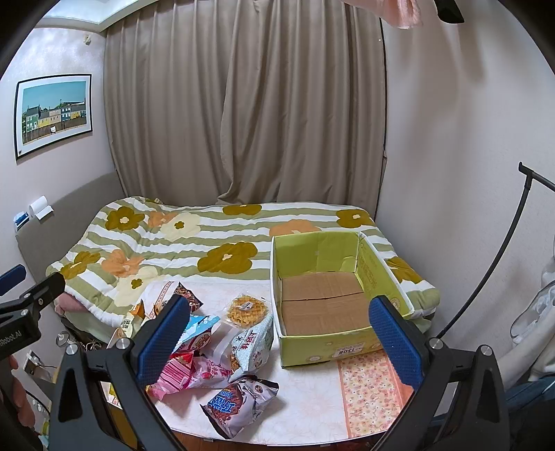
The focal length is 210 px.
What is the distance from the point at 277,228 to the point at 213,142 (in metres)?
0.82

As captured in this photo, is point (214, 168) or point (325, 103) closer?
point (325, 103)

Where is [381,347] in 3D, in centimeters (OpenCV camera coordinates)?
(20.9, 22.6, 35.0)

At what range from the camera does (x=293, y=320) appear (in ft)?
1.49

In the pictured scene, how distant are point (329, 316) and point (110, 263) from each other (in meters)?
1.02

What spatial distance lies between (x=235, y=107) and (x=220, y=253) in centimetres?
94.2

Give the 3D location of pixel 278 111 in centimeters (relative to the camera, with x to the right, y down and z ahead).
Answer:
(0.7, -84.6, 127.1)

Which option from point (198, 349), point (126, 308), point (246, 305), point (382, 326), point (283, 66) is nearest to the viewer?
point (382, 326)

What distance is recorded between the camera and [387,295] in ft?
1.29

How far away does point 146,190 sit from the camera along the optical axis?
154.7 centimetres

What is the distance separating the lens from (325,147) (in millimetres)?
1387

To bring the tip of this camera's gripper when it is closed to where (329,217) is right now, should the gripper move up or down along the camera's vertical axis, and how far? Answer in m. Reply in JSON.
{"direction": "up", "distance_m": 0.150}

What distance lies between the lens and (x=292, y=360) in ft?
1.09

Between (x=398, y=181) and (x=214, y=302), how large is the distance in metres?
1.24

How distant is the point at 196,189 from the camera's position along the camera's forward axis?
1582 mm

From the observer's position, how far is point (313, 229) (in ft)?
3.83

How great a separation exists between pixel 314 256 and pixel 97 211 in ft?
4.99

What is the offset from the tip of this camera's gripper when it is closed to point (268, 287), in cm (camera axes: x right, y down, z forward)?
(-2.6, 10.1, 43.5)

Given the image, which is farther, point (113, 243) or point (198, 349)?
point (113, 243)

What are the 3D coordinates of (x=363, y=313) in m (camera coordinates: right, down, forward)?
(0.202, 0.181, 0.449)

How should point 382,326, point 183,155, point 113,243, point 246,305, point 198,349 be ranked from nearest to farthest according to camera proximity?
point 382,326
point 198,349
point 246,305
point 113,243
point 183,155

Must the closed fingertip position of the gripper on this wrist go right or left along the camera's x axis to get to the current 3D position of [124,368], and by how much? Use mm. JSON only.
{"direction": "left", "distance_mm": 58}

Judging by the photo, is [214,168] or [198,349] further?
[214,168]

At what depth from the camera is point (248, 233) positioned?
116.7 cm

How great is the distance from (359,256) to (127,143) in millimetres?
1825

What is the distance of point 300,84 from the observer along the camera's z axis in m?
1.14

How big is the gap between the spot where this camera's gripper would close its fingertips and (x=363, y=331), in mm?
241
